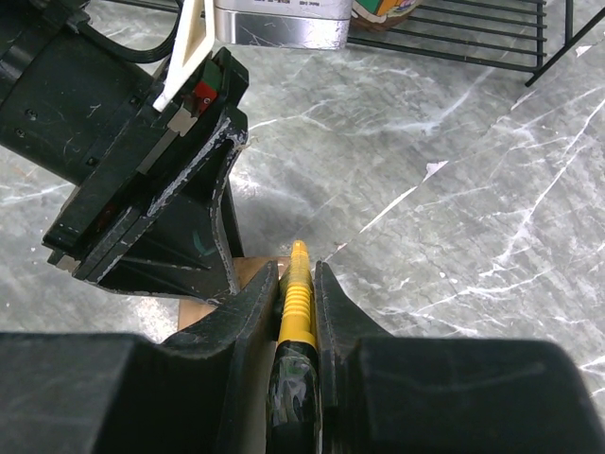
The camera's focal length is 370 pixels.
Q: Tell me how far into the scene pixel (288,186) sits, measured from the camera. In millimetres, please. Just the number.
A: 310
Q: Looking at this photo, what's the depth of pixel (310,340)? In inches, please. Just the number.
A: 3.6
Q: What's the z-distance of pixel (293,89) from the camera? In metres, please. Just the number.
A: 0.329
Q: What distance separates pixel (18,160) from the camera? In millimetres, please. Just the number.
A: 305
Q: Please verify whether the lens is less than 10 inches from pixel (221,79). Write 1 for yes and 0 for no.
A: 1
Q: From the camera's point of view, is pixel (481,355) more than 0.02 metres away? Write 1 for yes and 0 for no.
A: 1
